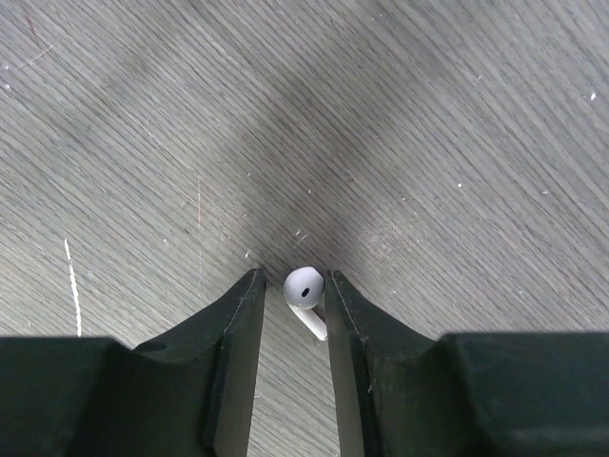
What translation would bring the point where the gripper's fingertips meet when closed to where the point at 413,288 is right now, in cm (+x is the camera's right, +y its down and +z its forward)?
(4.9, 0.5, 0.3)

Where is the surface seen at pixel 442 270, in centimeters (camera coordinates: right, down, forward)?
(5.8, 1.5, 15.0)

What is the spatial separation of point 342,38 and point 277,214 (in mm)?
66

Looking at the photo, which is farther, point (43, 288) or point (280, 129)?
point (43, 288)

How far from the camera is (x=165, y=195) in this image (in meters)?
0.143

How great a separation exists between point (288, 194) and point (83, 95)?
0.267ft

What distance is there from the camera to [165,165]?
0.139 metres

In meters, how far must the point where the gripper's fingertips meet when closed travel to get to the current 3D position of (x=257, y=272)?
0.017

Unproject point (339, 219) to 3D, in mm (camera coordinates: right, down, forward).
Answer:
(15, -5, 144)

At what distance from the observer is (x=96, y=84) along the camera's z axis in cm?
13.1

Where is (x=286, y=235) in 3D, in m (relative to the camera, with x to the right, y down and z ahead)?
(-0.005, 0.001, 0.146)

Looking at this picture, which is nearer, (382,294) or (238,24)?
(238,24)

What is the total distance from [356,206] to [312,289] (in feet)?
0.120

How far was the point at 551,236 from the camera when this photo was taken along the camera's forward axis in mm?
145

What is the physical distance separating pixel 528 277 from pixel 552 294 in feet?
0.044

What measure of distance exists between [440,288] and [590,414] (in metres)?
0.128

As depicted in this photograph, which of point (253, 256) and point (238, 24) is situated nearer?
point (238, 24)

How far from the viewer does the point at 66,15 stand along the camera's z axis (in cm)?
12.5

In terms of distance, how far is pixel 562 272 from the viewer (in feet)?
0.489

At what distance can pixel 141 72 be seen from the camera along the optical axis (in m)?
0.130

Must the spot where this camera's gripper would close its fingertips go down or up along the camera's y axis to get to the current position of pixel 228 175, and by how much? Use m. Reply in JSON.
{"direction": "up", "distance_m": 0.039}

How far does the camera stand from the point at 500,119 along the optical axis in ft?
0.433

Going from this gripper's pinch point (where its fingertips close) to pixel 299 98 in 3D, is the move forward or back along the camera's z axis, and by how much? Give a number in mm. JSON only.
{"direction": "back", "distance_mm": 18}

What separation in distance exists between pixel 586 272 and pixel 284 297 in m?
0.123

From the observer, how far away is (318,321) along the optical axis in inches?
6.12
